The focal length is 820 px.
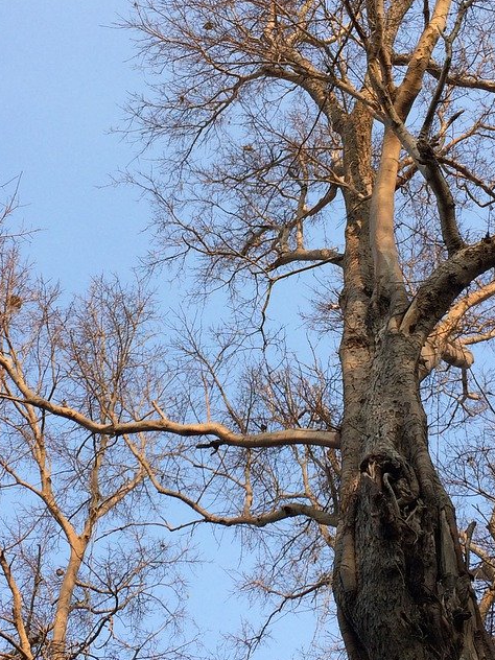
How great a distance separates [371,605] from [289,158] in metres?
4.61

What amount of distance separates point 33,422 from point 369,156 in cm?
448

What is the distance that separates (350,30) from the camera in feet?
17.2

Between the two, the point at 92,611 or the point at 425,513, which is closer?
the point at 425,513

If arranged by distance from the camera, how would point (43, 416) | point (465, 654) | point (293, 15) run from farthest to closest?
point (43, 416) → point (293, 15) → point (465, 654)

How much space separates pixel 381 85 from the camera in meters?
5.07

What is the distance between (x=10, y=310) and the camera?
7.97 metres

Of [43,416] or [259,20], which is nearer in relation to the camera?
[259,20]

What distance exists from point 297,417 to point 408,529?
291cm

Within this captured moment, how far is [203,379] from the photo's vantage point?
701cm

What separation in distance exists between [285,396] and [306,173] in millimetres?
2053

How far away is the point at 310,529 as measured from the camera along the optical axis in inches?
282

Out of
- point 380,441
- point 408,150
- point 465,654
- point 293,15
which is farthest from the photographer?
point 293,15

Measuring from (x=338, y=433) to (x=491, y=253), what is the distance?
1409 millimetres

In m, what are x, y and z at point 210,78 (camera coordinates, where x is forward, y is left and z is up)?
(7.02, 0.32, 2.15)

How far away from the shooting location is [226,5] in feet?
20.6

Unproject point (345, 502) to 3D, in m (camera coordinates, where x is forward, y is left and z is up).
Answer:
(4.27, -0.51, -0.90)

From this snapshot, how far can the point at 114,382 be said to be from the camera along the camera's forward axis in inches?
305

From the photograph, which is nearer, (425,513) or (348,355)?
(425,513)

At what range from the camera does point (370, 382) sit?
4.53 meters

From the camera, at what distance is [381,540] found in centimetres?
355

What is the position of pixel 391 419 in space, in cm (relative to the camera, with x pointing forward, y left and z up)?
(411, -72, -45)

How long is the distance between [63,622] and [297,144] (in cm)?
504
